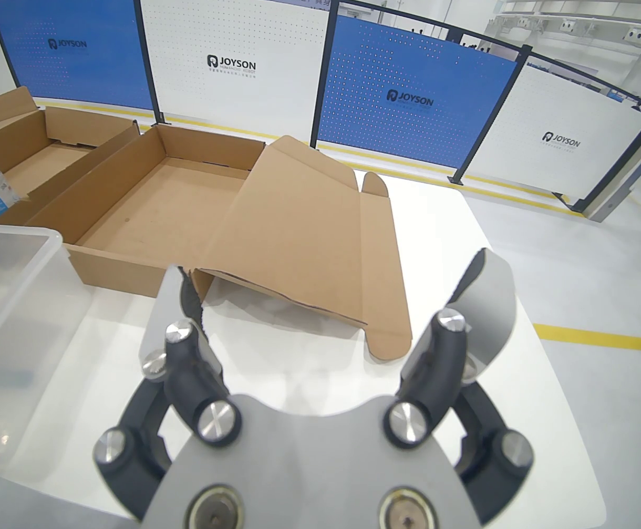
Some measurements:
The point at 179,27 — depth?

I'd estimate 1.74 metres.

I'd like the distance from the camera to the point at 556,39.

It's roughly 2.21 metres from the lens.

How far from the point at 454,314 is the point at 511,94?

My estimate is 2.74 metres.

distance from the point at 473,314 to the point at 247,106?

Somewhere around 2.64 metres.

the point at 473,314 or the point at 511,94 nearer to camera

It's the point at 473,314.

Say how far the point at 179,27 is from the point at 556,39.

~3.59 metres

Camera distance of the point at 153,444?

Estimated at 0.07 metres.

